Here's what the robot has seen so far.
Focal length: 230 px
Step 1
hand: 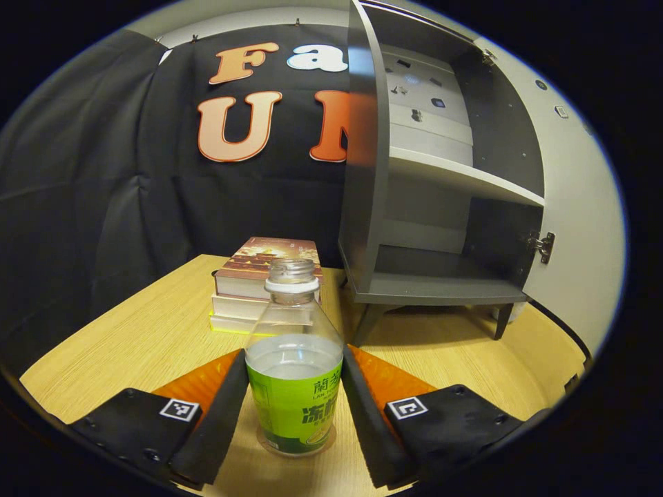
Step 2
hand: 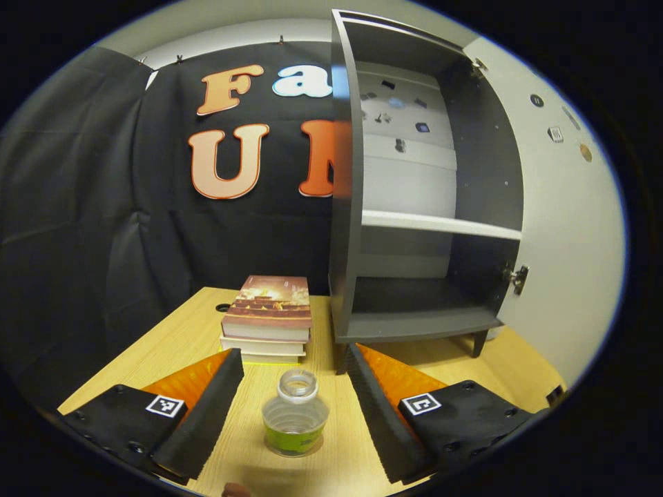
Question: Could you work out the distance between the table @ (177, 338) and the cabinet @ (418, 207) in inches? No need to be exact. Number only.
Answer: 30

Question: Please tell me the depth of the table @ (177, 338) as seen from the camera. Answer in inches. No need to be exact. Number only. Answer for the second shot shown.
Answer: 17

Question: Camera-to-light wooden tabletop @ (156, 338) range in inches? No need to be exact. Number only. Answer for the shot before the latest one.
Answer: 10

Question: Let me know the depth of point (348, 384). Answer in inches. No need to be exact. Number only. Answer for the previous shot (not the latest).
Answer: 4

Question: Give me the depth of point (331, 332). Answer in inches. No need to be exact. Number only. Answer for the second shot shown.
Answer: 22

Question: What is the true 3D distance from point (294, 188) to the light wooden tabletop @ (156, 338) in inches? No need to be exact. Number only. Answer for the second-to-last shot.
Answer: 24

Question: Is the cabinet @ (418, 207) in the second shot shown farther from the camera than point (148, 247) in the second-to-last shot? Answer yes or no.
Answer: No

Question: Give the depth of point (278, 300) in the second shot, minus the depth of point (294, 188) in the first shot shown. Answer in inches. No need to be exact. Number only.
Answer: -9

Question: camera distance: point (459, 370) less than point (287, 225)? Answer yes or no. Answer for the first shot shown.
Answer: Yes

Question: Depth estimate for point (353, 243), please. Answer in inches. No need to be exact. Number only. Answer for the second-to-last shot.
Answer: 14

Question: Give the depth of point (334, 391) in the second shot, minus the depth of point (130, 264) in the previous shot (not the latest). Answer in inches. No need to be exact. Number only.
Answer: -10

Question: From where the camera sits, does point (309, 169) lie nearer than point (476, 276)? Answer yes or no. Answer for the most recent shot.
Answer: No

